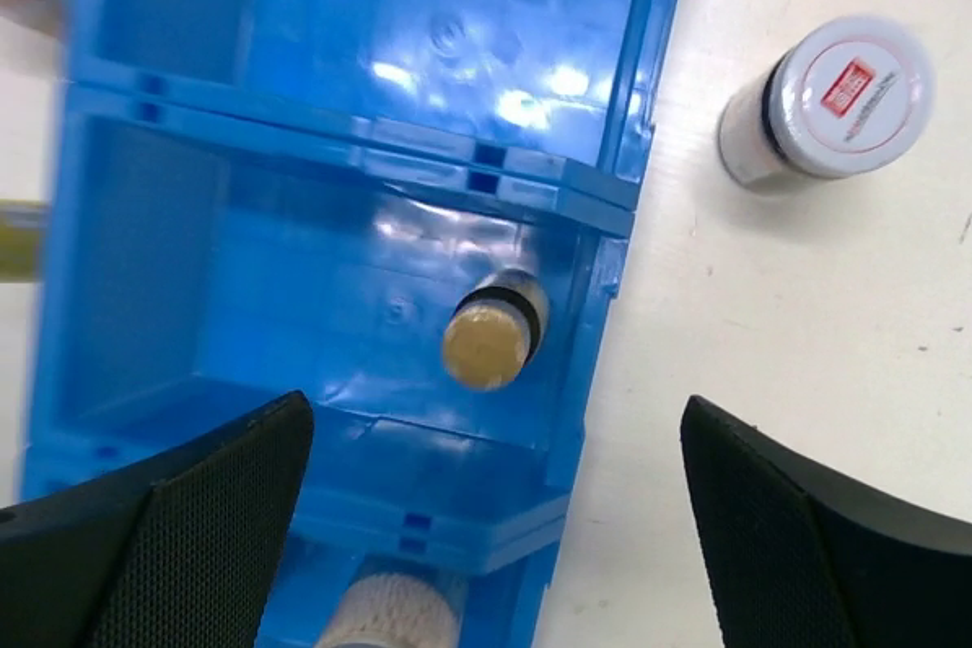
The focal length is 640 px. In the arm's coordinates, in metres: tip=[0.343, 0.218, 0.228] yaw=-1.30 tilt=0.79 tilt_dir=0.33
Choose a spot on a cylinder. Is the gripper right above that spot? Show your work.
Cylinder: pixel (840, 108)
Going straight down, the gripper lands at: (512, 371)
Error right in the image ~ 0.126 m
Error up in the image ~ 0.099 m
Image right, in the arm's axes = (cos(yaw), sin(yaw)) = (cos(-1.30), sin(-1.30)) = (0.267, -0.964)
Image up, in the arm's axes = (-sin(yaw), cos(yaw)) = (0.964, 0.267)
Move = error right * image right + error up * image up = 0.126 * (0.267, -0.964) + 0.099 * (0.964, 0.267) = (0.129, -0.095) m
Goal = tip + move = (0.343, 0.218) + (0.129, -0.095) = (0.472, 0.123) m
Length of the move = sqrt(0.129**2 + (-0.095)**2) = 0.160 m
Lined up (within 0.02 m)? 0.160 >= 0.02, so no
